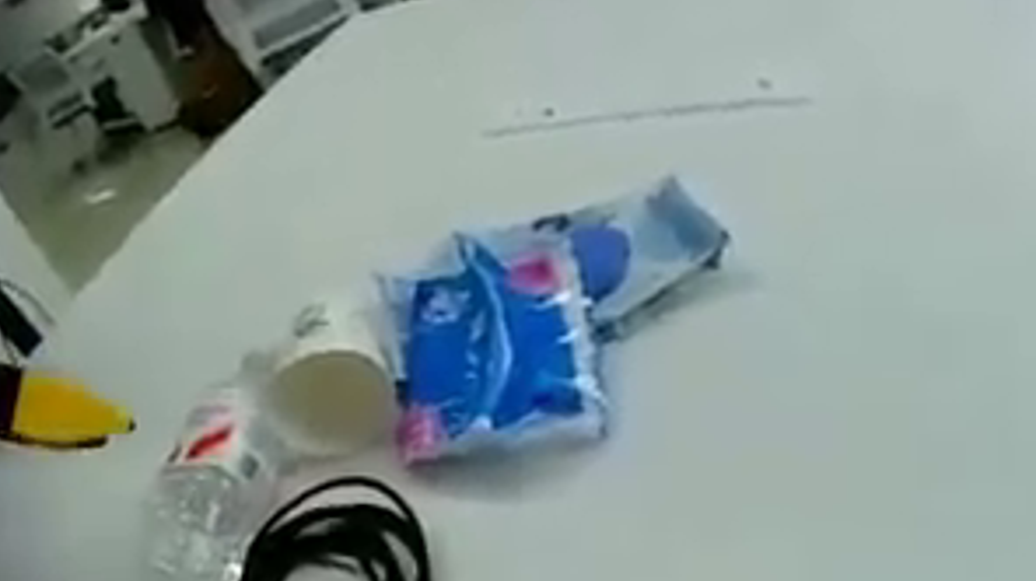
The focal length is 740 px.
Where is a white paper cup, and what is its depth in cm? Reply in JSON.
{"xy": [330, 393], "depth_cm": 39.4}
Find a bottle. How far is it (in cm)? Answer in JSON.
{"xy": [215, 491], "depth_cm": 37.3}
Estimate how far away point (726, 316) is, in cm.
38.4
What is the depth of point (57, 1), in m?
4.474
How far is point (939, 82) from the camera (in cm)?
47.2
